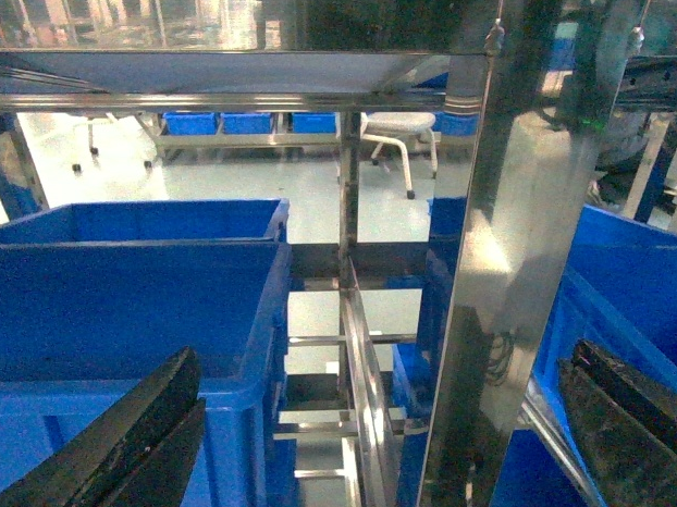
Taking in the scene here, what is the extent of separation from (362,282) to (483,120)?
888mm

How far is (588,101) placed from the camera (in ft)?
0.385

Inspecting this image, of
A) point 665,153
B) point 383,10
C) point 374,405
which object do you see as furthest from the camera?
point 665,153

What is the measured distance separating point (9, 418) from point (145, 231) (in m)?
0.721

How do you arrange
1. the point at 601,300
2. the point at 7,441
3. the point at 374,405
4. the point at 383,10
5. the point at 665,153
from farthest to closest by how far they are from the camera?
the point at 665,153, the point at 374,405, the point at 601,300, the point at 7,441, the point at 383,10

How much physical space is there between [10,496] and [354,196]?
0.889 metres

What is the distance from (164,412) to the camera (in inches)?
3.22

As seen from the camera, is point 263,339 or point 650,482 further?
point 263,339

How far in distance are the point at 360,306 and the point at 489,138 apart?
68.1 centimetres

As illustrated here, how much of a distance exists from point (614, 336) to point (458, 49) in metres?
0.358

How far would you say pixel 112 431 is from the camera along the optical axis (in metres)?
0.072

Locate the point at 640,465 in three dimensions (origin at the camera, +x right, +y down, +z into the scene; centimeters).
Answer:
(5.5, 3.9, 7.8)

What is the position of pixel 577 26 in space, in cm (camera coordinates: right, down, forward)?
(5.9, -5.7, 10.9)

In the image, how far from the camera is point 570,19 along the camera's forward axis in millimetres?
108

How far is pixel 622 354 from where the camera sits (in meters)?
0.363

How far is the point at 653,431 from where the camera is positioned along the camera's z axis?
0.247 feet

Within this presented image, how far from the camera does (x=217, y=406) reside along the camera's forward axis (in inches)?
10.86

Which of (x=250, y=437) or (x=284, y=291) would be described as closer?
(x=250, y=437)

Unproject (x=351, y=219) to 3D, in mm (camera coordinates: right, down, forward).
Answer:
(27, -73, 952)

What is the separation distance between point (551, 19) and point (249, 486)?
1.147 feet

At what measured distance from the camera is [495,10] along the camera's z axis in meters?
0.108

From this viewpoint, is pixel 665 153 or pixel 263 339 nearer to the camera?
pixel 263 339

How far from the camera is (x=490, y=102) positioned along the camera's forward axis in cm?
11.7
